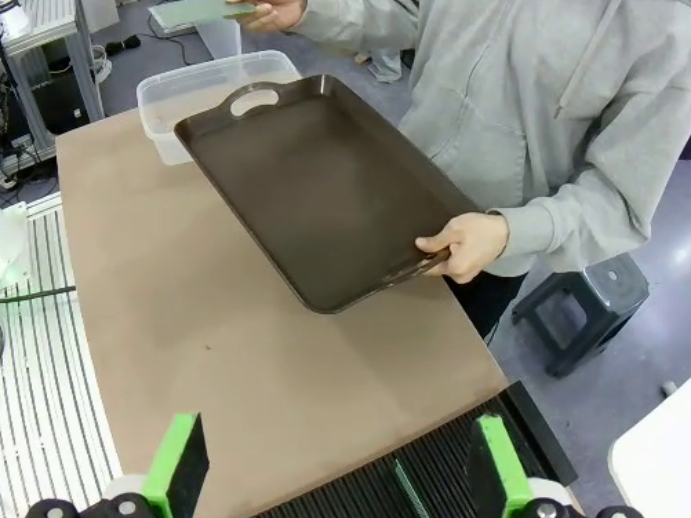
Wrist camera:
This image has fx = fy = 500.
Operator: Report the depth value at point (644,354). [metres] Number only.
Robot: 1.771
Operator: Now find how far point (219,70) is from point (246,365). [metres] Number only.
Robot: 0.644
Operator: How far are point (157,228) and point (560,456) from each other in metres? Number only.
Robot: 0.773
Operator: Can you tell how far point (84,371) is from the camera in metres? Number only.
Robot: 0.817
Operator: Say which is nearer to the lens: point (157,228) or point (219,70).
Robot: point (157,228)
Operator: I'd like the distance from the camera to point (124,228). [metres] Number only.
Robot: 0.843
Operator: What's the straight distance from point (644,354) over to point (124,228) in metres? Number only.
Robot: 1.946
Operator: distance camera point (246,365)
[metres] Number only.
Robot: 0.723
